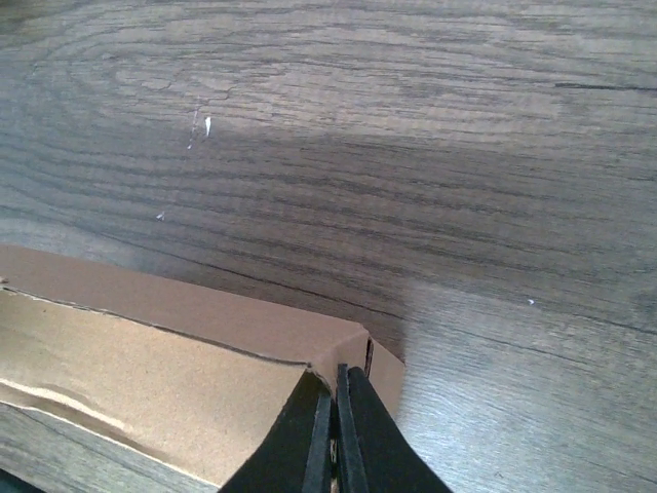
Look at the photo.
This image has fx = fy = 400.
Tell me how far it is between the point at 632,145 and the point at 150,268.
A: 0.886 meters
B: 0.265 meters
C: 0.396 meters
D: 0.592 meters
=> B
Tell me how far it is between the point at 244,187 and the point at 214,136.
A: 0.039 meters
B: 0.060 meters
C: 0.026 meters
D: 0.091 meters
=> A
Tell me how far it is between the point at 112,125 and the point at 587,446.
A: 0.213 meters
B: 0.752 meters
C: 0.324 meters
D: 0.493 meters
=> C
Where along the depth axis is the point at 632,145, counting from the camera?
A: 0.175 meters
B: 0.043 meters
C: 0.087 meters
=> A
